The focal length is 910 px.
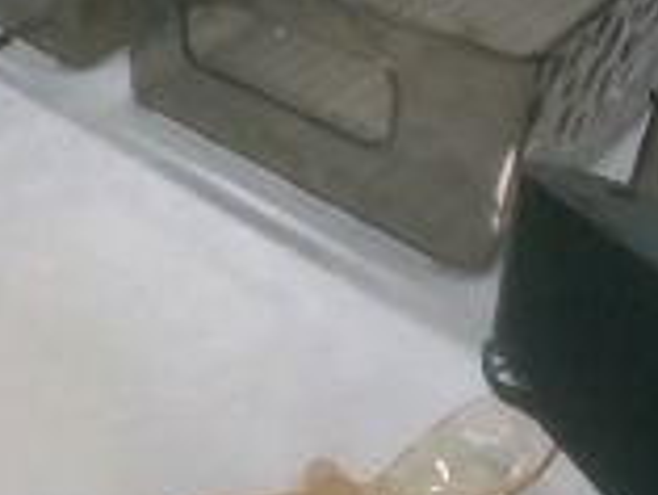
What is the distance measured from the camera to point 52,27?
35.2 centimetres

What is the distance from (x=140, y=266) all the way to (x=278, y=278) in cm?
4.2

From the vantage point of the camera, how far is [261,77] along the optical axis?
0.33 meters

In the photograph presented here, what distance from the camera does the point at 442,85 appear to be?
0.25 meters

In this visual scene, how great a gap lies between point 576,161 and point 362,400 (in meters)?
0.12

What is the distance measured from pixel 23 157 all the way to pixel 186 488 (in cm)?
14.8

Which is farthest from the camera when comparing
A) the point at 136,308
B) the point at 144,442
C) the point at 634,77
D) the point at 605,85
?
the point at 634,77

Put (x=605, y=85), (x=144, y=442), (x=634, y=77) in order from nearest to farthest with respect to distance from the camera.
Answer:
(x=144, y=442) < (x=605, y=85) < (x=634, y=77)

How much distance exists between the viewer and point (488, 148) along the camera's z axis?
26.1cm

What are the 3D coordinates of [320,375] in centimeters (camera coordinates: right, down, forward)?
(-0.4, 3.4, 25.7)

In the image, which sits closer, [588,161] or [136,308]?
[136,308]

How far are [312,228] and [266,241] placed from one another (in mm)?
16

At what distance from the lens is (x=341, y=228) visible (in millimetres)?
302

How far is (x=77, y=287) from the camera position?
0.888ft

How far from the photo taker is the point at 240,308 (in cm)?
27.2

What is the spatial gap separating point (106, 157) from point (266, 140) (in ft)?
0.19

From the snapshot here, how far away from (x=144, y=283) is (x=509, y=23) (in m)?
0.22

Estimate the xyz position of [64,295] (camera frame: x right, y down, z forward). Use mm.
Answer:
(-79, 15, 267)

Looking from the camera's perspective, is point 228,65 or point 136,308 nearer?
point 136,308

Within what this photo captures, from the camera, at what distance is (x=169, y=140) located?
1.083ft

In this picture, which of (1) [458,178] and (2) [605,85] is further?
(2) [605,85]

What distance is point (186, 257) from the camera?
0.936 ft

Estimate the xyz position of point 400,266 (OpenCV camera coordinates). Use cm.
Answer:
(2.0, 0.5, 29.2)
